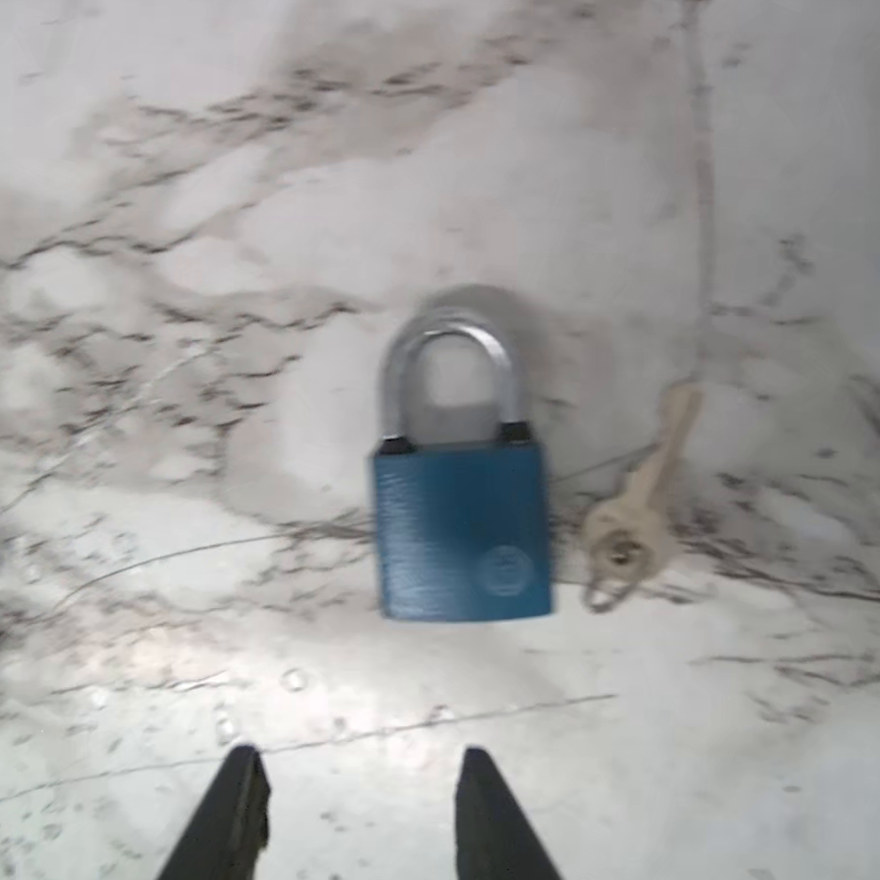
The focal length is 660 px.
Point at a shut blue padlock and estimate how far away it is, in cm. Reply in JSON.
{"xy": [463, 528], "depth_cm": 13.7}
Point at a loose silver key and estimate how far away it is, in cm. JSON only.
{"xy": [633, 507], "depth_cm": 14.4}
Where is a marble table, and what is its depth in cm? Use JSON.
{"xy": [878, 152], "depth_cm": 12.9}
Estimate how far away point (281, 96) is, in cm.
15.0
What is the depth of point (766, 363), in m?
0.136
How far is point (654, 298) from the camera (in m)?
0.139
